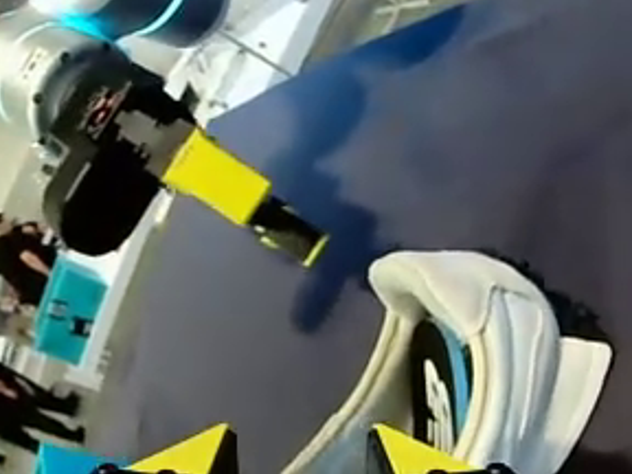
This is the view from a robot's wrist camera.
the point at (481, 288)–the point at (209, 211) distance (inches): 24
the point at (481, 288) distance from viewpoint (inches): 7
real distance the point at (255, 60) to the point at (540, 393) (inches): 127
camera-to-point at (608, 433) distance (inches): 7
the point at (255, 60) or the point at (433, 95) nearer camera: point at (433, 95)
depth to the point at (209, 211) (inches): 29
